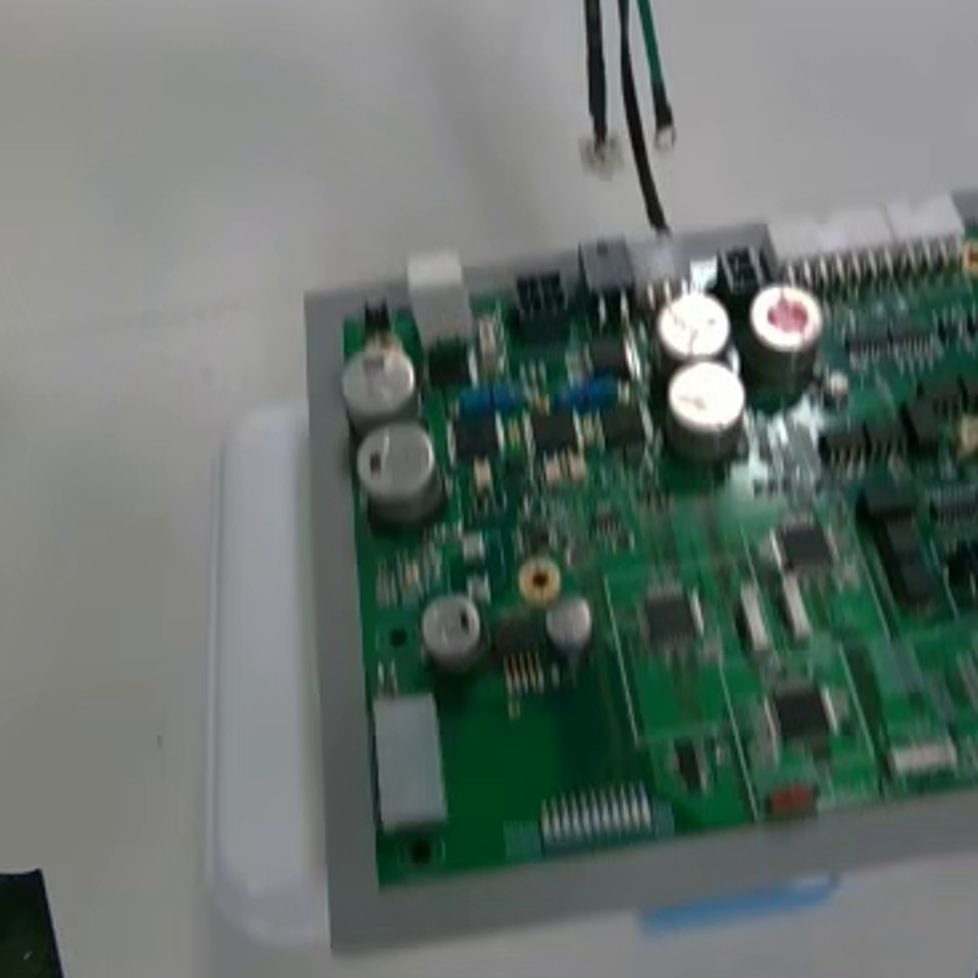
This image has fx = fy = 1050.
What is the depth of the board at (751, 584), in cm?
24.7
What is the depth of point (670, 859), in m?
0.202
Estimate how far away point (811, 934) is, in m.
0.324
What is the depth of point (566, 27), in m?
0.565
